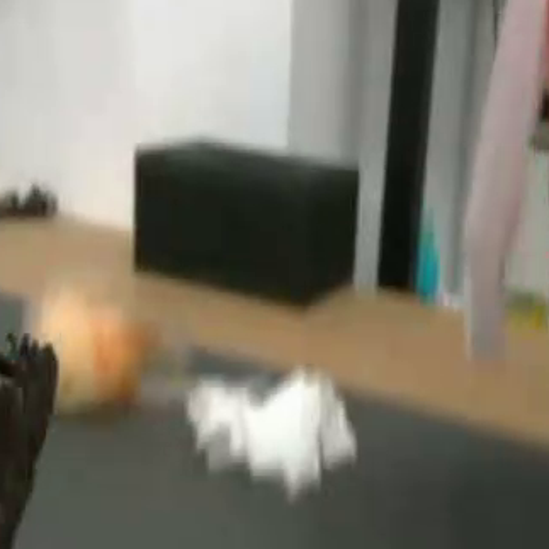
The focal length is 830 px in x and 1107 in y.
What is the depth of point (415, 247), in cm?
103.5
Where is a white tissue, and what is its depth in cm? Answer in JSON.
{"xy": [282, 435], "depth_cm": 50.8}
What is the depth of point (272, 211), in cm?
79.1
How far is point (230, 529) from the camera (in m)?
0.454
